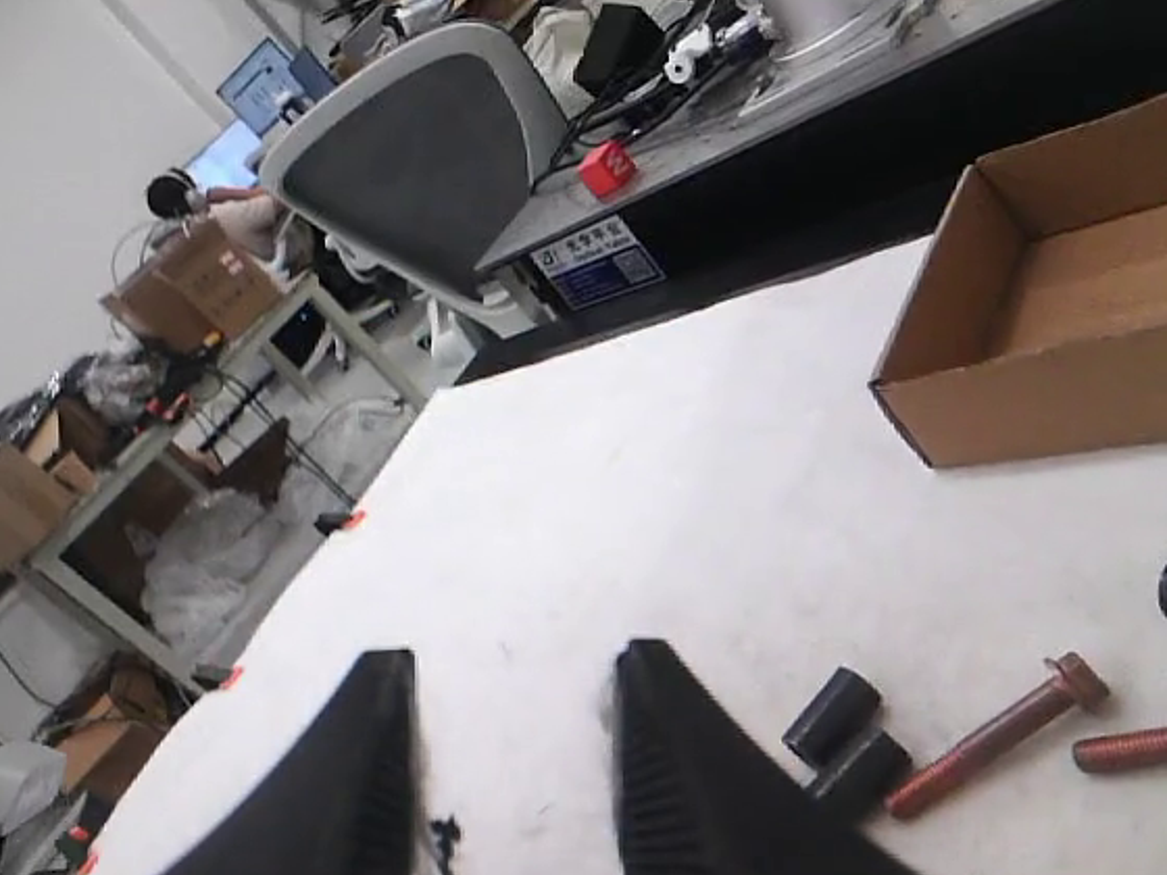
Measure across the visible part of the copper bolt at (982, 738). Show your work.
Physical span ~ 6.8 cm
Opposite edges: (893, 793), (1091, 671)
Apparent span = sqrt((1091 - 893)**2 + (793 - 671)**2) = 233 px
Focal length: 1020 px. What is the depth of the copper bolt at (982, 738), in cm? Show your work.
Depth = focal length * physical span / apparent span = 1020 * 6.8 / 233 = 29.8 cm
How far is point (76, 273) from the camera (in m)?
3.307
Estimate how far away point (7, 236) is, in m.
3.198
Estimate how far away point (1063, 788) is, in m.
0.289
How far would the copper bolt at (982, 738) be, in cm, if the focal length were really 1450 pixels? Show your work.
Depth = focal length * physical span / apparent span = 1450 * 6.8 / 233 = 42.3 cm
